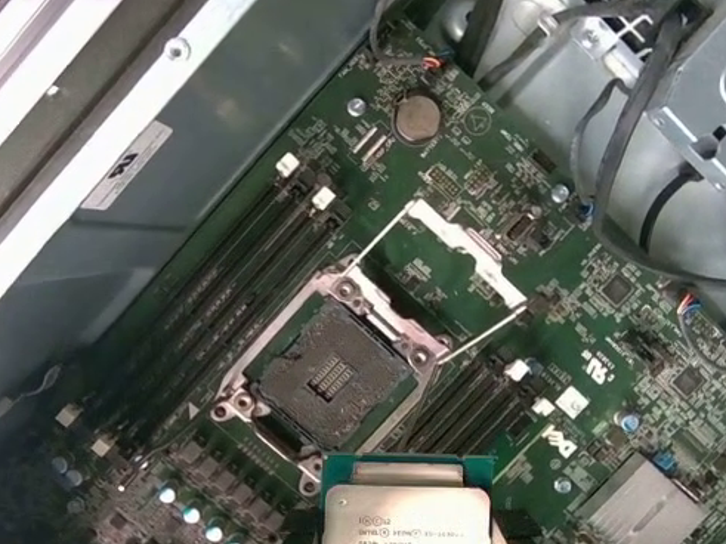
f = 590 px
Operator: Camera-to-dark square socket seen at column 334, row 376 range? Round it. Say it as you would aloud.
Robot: twenty-seven centimetres
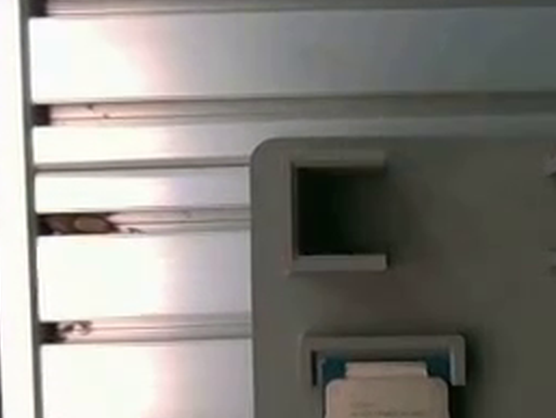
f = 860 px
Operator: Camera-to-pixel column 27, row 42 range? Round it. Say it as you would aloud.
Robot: thirty-three centimetres
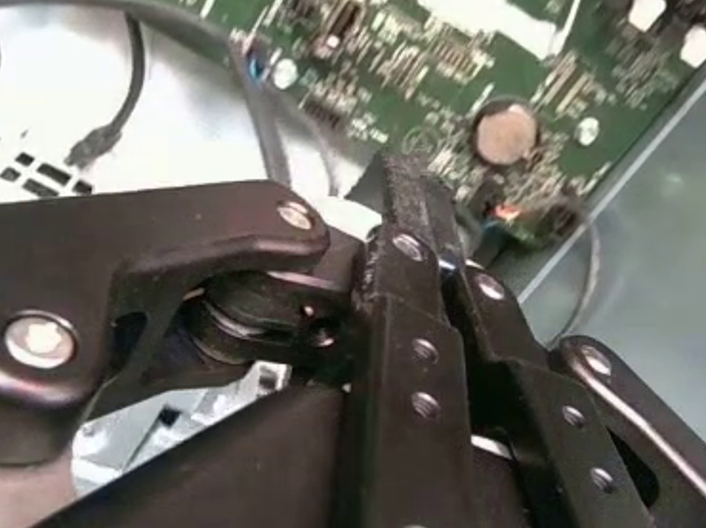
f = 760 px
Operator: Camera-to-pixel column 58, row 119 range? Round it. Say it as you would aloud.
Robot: twenty-six centimetres
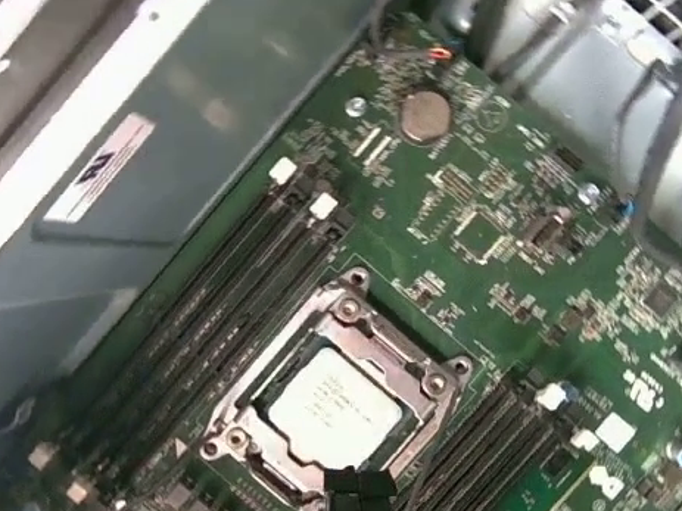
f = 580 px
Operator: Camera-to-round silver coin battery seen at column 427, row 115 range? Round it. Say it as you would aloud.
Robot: twenty-four centimetres
